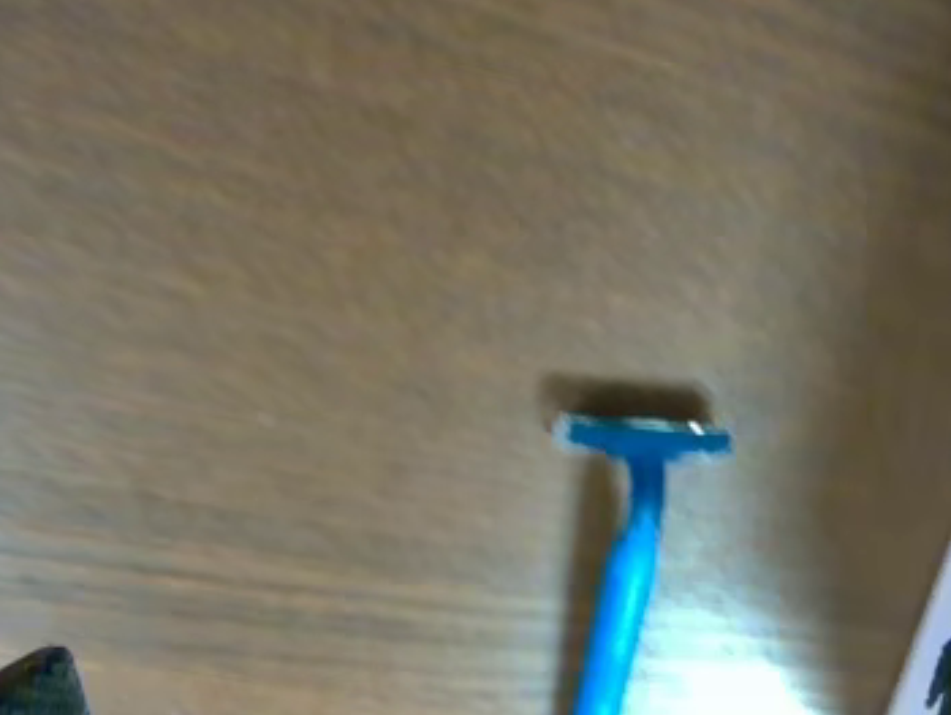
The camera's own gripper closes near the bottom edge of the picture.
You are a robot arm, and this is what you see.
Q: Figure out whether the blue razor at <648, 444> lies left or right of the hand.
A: Right
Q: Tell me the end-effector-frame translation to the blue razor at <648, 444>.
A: 0.031 m to the right, then 0.036 m down, then 0.115 m forward
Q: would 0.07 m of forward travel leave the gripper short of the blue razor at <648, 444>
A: Yes
